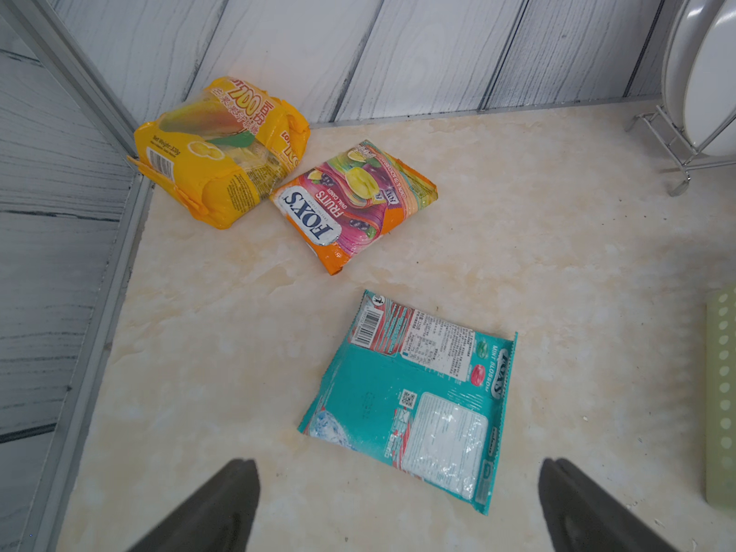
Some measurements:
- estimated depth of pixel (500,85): 17.9 inches
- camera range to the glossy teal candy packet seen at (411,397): 10.0 inches
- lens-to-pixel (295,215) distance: 13.8 inches
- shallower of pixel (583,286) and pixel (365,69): pixel (583,286)
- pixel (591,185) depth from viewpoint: 14.8 inches
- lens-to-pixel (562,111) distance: 17.5 inches
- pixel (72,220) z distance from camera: 14.8 inches
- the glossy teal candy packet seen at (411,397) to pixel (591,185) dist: 13.5 inches
